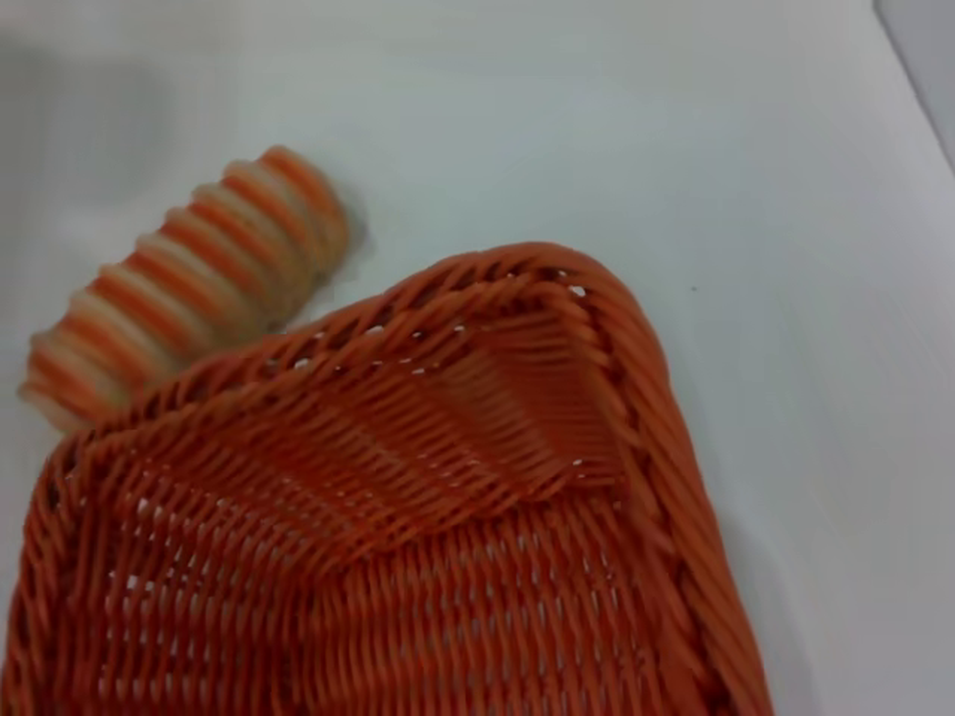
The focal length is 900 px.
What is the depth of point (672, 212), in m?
0.402
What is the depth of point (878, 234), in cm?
40.1
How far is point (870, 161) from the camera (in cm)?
42.0
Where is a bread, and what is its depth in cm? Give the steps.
Pixel: (179, 276)
Opposite edges: (42, 414), (330, 184)
Apparent size = sqrt((330 - 42)**2 + (414 - 184)**2) = 369 px
Physical size ~ 14.2 cm
Distance from the camera = focal length * physical size / apparent size = 900 * 14.2 / 369 = 34.6 cm
